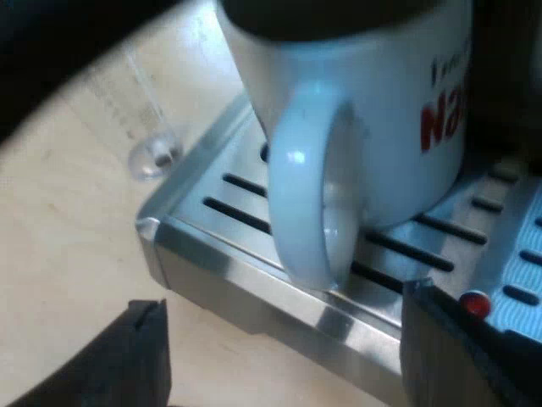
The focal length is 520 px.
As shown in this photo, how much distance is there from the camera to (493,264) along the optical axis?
19.4 centimetres

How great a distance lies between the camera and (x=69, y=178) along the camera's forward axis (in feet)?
1.19

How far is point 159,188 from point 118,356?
181 mm

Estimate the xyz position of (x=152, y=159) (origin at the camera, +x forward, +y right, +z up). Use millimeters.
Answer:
(334, -81, 34)

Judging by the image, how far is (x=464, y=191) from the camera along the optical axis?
0.704 ft

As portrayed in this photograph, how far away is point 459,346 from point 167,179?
203 millimetres

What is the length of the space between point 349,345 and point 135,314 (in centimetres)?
10.6

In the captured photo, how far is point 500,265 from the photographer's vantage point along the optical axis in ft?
0.63

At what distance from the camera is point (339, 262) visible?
0.632 feet

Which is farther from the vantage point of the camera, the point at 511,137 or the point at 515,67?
the point at 511,137

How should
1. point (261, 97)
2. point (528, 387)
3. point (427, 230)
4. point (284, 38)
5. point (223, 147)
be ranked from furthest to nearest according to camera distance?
1. point (223, 147)
2. point (427, 230)
3. point (261, 97)
4. point (284, 38)
5. point (528, 387)

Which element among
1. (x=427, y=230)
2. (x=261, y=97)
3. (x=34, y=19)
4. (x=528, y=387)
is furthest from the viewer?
(x=427, y=230)

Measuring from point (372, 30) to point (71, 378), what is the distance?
0.11 m

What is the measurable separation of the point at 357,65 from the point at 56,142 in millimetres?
310

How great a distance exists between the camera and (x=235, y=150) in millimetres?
261

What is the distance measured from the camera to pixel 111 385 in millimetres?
84

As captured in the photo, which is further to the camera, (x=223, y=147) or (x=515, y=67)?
(x=223, y=147)

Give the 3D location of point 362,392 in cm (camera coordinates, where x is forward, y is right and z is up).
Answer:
(23.2, 3.8, -8.0)

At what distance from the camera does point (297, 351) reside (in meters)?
0.23

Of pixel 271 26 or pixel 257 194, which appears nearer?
pixel 271 26

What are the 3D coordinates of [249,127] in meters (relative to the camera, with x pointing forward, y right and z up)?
(0.268, -0.015, 0.044)

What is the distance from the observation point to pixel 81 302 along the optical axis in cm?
30.0

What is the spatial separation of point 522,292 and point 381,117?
84 mm
